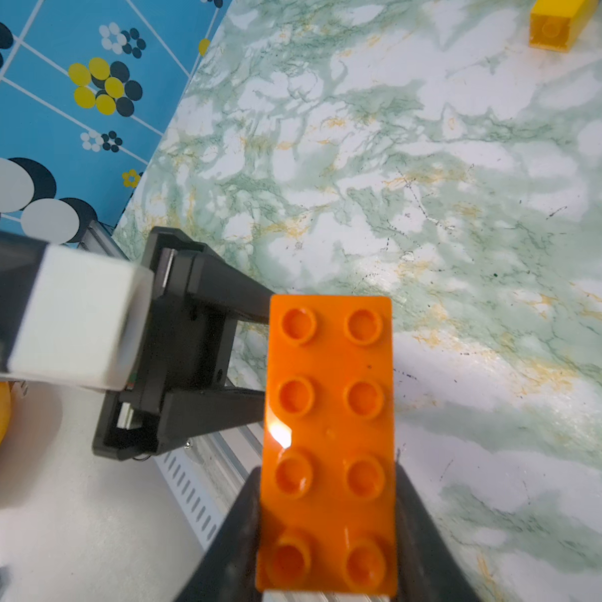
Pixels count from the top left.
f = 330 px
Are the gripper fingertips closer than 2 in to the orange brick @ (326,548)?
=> yep
